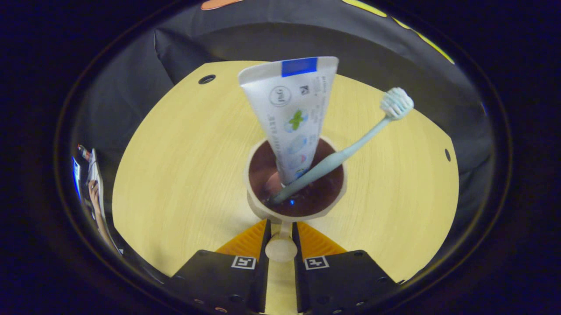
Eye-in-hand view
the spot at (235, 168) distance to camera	17.6 cm.
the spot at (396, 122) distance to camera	21.8 cm.
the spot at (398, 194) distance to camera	16.5 cm.
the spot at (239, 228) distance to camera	15.0 cm.
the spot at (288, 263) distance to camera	13.6 cm.
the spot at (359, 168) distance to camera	18.2 cm.
